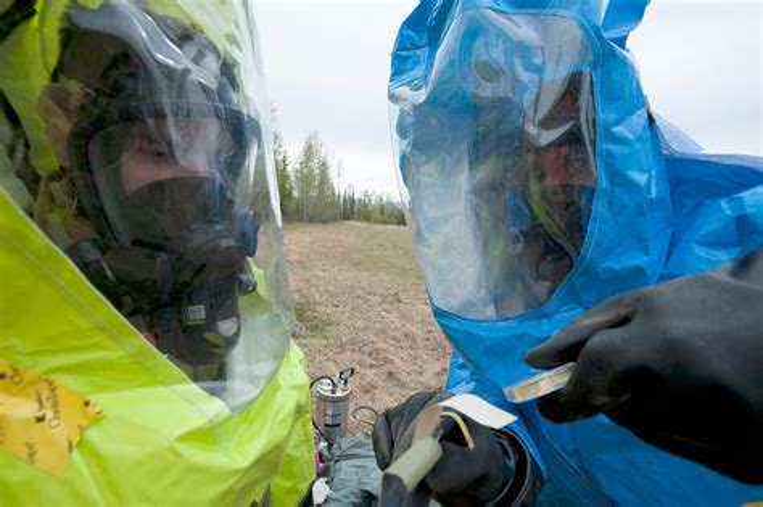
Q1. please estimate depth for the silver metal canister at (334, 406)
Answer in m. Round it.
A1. approx. 1.90 m

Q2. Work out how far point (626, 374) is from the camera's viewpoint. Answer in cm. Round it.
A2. approx. 95 cm

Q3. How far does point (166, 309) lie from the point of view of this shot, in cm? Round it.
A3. approx. 105 cm

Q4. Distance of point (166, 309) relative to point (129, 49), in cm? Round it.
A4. approx. 44 cm

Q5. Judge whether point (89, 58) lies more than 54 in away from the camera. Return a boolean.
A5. false

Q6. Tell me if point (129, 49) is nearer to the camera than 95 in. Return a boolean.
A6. true

